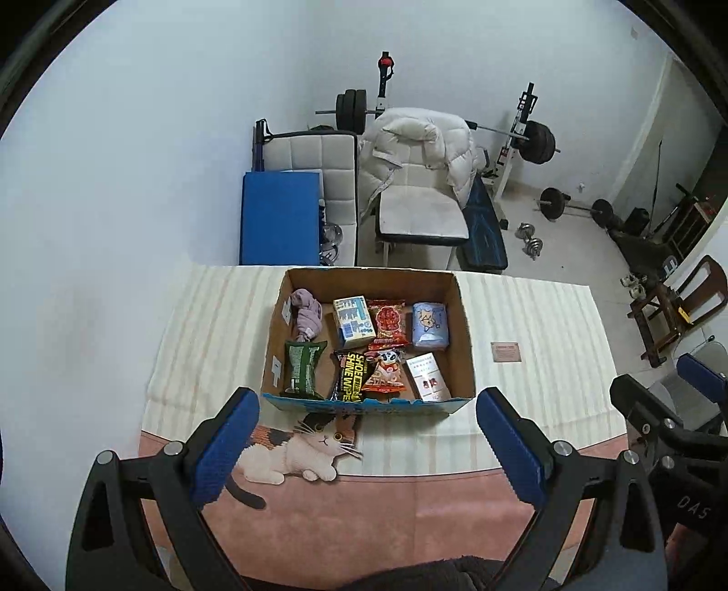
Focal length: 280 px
less depth (the surface at x=378, y=489 vs the surface at x=582, y=248): The surface at x=378, y=489
sensor-to-surface at x=386, y=254 distance: 133.0 centimeters
the surface at x=513, y=289 distance to camera: 64.0 centimeters
camera depth of the surface at x=499, y=486: 40.0 centimeters
farther object (the surface at x=538, y=343 | the surface at x=540, y=180): The surface at x=540, y=180
true distance the surface at x=540, y=180 to the surface at x=538, y=343: 227.6 centimeters
